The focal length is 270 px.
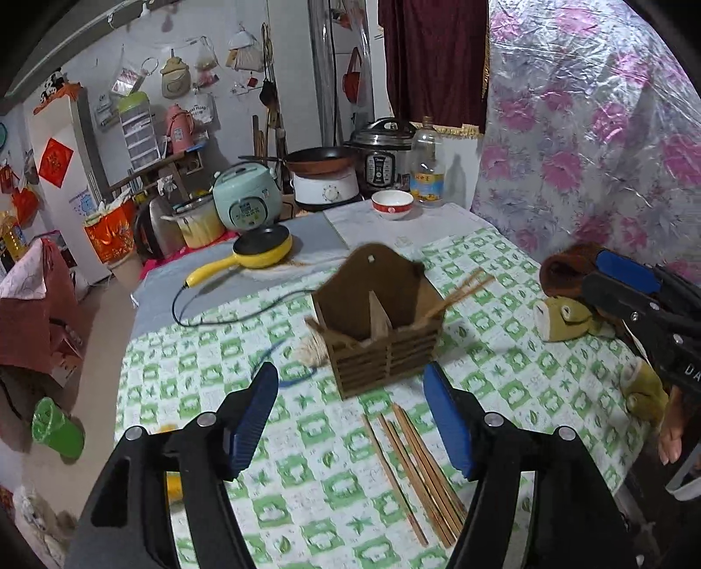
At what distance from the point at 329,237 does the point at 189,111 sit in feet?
6.012

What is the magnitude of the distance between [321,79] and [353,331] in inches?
82.70

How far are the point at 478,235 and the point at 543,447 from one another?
0.671 metres

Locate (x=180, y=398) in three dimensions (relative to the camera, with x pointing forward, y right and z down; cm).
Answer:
(36.0, -28.5, 16.6)

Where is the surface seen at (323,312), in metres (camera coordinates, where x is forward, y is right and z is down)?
(0.318, -0.033, 0.017)

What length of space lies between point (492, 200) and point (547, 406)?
621 mm

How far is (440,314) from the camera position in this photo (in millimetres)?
301

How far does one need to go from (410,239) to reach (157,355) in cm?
64.1

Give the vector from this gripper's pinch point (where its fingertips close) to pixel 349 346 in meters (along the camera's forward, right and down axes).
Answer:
(0.157, -0.002, 0.018)

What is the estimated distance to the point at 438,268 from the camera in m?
0.549

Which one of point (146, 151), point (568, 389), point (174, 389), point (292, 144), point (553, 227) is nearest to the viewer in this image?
point (568, 389)

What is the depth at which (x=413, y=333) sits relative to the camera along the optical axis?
0.306m

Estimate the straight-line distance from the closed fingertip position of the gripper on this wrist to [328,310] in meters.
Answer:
0.191

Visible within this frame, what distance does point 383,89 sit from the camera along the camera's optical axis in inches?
37.11

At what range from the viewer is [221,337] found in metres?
0.452

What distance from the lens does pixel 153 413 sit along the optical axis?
333mm

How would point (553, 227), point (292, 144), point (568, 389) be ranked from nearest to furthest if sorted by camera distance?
1. point (568, 389)
2. point (553, 227)
3. point (292, 144)

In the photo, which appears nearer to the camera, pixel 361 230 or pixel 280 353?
pixel 280 353

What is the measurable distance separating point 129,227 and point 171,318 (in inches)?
52.11

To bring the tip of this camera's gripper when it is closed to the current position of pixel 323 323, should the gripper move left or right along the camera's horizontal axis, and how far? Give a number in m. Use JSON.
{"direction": "left", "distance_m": 0.031}

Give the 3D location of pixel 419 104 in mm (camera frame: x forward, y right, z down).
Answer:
(803, 255, -732)

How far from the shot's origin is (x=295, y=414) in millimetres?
343

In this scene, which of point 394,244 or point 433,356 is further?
point 394,244

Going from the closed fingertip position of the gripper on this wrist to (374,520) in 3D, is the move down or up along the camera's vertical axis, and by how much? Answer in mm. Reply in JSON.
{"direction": "down", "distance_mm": 223}

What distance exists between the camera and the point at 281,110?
65.47 inches

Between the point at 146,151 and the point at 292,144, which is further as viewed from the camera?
the point at 292,144

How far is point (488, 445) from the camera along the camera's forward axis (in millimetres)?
67
